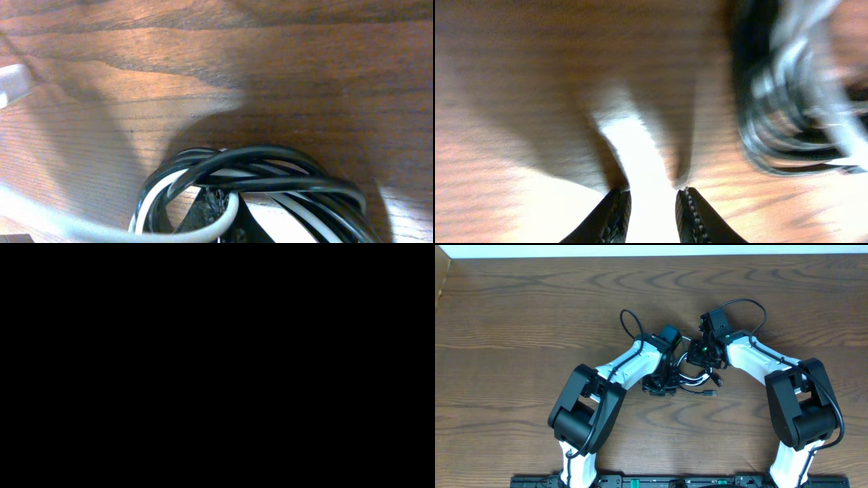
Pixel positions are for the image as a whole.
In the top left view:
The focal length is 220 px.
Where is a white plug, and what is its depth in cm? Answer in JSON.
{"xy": [10, 85], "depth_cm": 13.3}
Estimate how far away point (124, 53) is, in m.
0.10
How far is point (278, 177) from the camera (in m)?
0.08
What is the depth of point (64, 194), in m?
0.17
